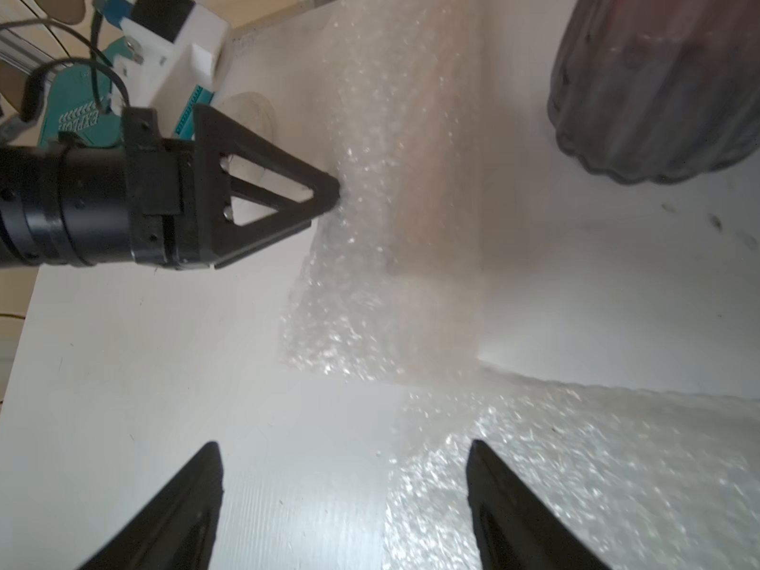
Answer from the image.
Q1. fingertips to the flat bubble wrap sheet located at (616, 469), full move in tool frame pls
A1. The gripper should go 5.6 inches to the right, 2.6 inches down and 1.7 inches forward.

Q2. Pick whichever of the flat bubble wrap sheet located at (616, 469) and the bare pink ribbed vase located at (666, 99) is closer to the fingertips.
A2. The flat bubble wrap sheet is the closer one.

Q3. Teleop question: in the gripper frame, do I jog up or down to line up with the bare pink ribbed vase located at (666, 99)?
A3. In the gripper's frame, pointing straight at the bare pink ribbed vase located at (666, 99) requires the gripper to move up.

